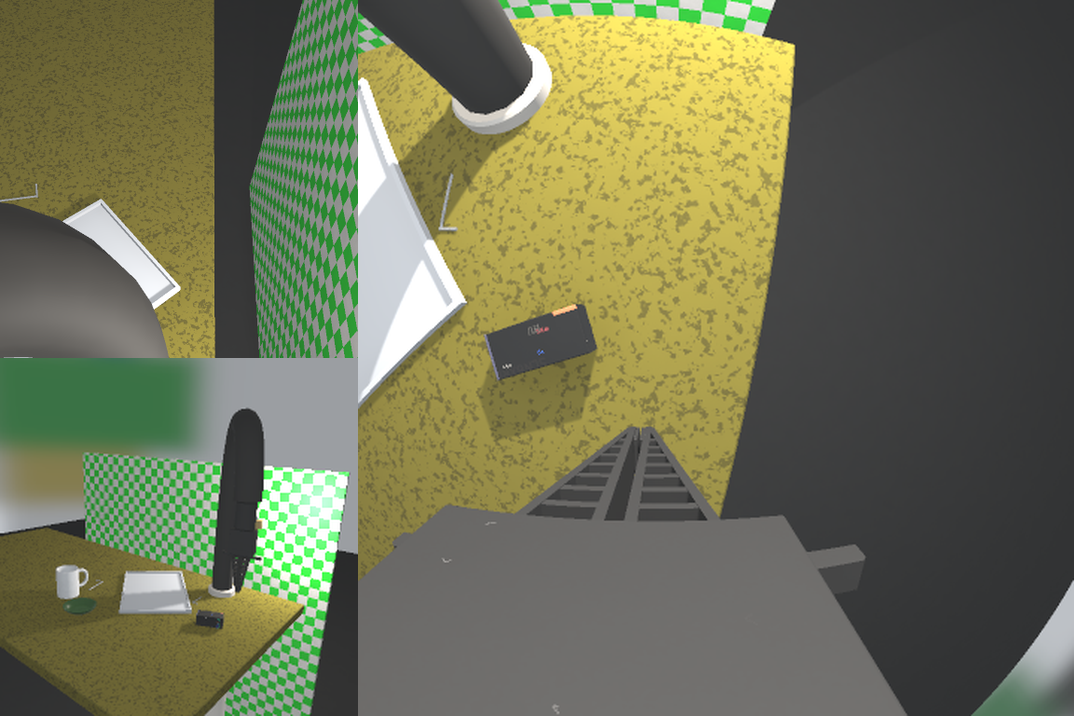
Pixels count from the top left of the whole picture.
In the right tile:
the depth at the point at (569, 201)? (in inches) 10.0 in
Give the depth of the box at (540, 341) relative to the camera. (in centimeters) 23.6 cm
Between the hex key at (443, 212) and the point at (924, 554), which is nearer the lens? the hex key at (443, 212)
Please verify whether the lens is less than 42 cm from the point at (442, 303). yes
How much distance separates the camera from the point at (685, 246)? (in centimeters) 27.1 cm
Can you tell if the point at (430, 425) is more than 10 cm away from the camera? yes
